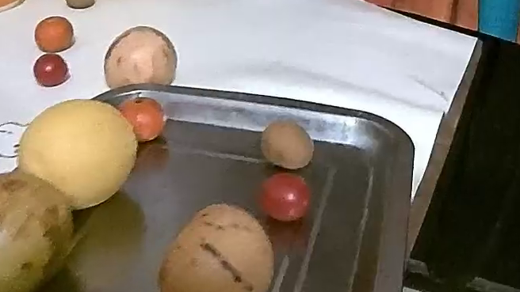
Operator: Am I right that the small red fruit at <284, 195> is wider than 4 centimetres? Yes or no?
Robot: no
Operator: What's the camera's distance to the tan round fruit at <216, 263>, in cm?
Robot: Close to 21.5 centimetres.
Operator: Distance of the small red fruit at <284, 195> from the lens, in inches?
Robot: Around 11.3 inches.
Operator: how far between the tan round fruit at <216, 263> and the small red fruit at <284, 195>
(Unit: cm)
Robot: About 8.0 centimetres apart.
